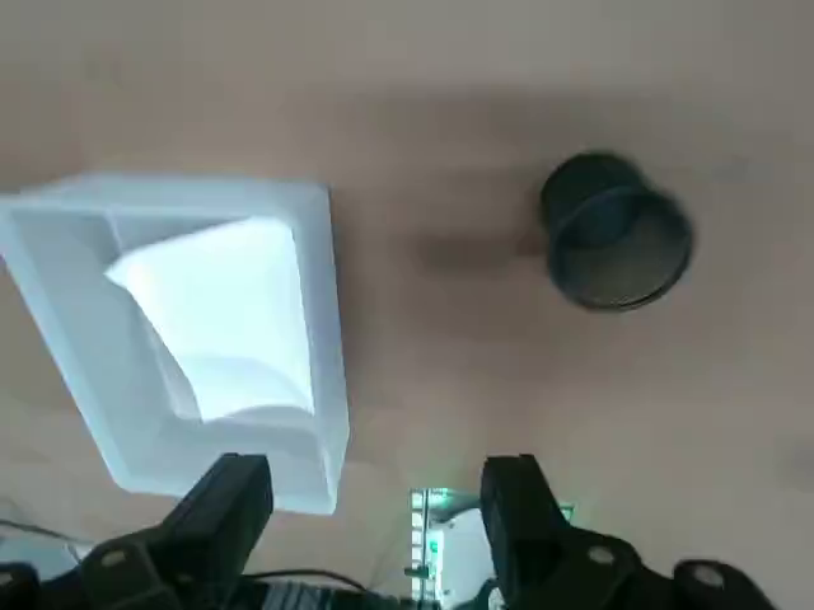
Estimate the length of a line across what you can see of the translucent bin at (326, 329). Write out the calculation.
Actual size ≈ 25.5 cm
Edge pixels: (46, 345), (341, 345)
Apparent size = 341 − 46 = 295 px
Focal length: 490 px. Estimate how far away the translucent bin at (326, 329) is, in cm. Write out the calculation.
Distance from the camera = focal length × actual size / apparent size = 490 × 25.5 / 295 = 42.4 cm
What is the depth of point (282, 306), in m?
0.490
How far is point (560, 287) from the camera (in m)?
0.331
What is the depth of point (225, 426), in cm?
59.7
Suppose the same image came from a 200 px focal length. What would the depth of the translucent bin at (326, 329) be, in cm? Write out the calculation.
Distance from the camera = focal length × actual size / apparent size = 200 × 25.5 / 295 = 17.3 cm
